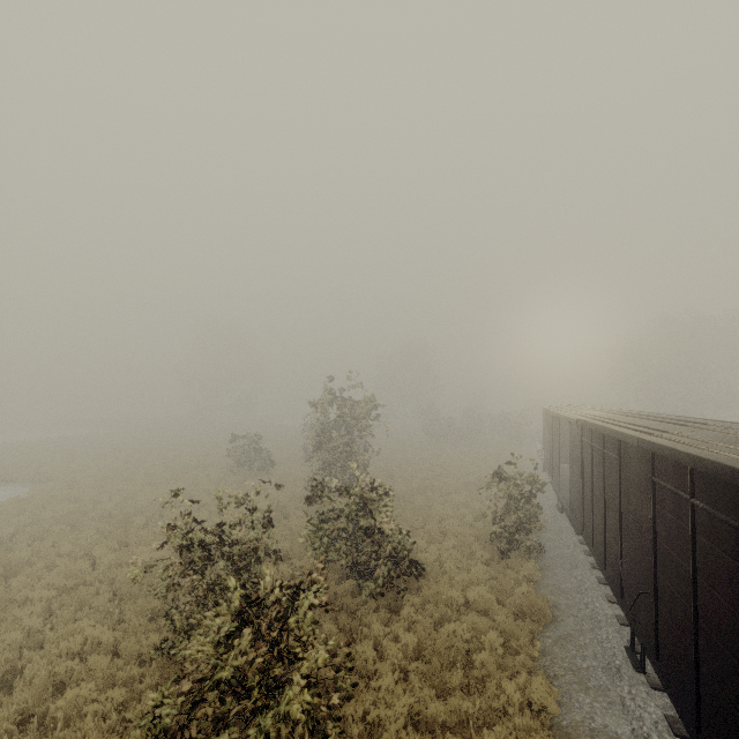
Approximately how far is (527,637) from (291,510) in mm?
11463

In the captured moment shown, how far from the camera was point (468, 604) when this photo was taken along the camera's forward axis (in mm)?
10820

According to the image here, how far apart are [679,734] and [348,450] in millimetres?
14356

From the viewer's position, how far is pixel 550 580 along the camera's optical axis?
37.4 ft

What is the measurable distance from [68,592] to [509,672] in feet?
40.4

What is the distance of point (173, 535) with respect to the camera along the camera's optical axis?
7.60 metres

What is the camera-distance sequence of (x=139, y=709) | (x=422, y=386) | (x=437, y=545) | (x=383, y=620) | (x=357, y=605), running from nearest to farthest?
1. (x=139, y=709)
2. (x=383, y=620)
3. (x=357, y=605)
4. (x=437, y=545)
5. (x=422, y=386)

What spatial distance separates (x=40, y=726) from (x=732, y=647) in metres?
10.7

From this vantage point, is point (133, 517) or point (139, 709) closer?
point (139, 709)

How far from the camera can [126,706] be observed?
22.1 feet

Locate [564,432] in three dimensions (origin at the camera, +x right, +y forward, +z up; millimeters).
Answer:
(12284, 23328, -3973)

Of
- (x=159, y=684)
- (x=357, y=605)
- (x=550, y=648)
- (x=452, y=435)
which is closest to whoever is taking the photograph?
(x=159, y=684)

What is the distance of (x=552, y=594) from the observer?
10617 millimetres

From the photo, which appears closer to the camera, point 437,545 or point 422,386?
point 437,545

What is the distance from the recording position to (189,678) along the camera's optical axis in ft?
17.4

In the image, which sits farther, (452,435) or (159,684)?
(452,435)

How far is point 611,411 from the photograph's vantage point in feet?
41.8

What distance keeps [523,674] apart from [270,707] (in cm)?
551
